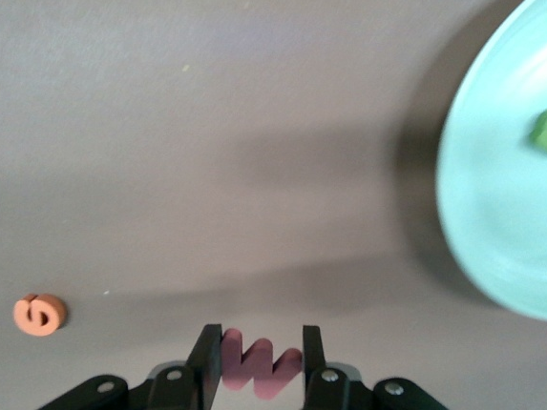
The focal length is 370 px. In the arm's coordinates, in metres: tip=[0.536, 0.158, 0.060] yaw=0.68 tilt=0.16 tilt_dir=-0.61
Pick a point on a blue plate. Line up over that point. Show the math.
Blue plate: pixel (515, 199)
Where the gripper would land: (263, 347)
Offset right in the picture ≈ 0.150 m
Offset up in the picture ≈ 0.050 m
Picture right, in the arm's axes = (cos(yaw), sin(yaw)) = (cos(0.68), sin(0.68)) = (0.778, 0.629)
Picture up, in the arm's axes = (-sin(yaw), cos(yaw)) = (-0.629, 0.778)
Move = offset right × picture right + offset up × picture up = 0.150 × (0.778, 0.629) + 0.050 × (-0.629, 0.778) = (0.085, 0.133) m
Target = tip + move = (0.536, 0.158) + (0.085, 0.133) = (0.621, 0.291) m
Distance to move = √(0.085² + 0.133²) = 0.158 m
Lined up before moving (within 0.02 m)? 0.158 ≥ 0.02, so no
